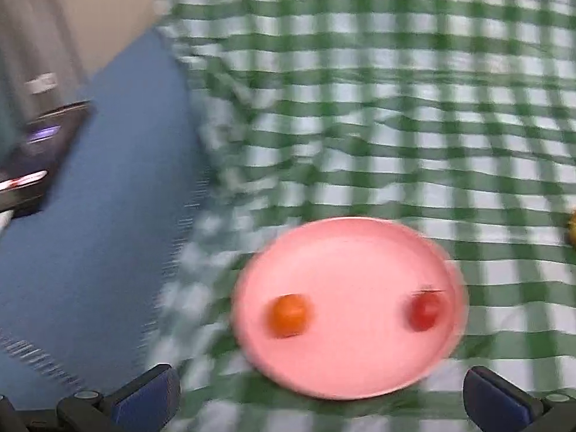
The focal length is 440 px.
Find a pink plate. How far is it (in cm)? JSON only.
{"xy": [354, 259], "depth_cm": 42.8}
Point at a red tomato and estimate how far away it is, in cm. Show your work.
Location: (425, 310)
Endpoints: (428, 289), (428, 330)
Size in pixels = 330 − 289 = 41 px
Real size ≈ 3.5 cm
Depth = focal length × real size ÷ size in pixels = 440 × 3.5 ÷ 41 = 37.6 cm
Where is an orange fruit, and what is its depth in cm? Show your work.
Location: (289, 315)
Endpoints: (266, 316), (311, 316)
Size in pixels = 311 − 266 = 45 px
Real size ≈ 3.8 cm
Depth = focal length × real size ÷ size in pixels = 440 × 3.8 ÷ 45 = 37.2 cm
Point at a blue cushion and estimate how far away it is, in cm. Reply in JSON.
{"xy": [61, 248], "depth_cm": 28.0}
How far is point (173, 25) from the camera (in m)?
0.522
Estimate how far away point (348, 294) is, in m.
0.404
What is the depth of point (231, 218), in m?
0.458
